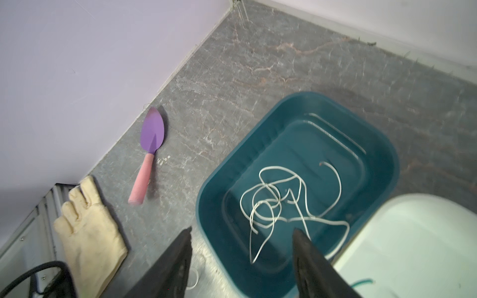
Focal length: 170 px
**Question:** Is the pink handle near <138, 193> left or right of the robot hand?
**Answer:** left

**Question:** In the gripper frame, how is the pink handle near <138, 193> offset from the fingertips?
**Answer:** 0.199 m left, 0.142 m down and 0.192 m forward

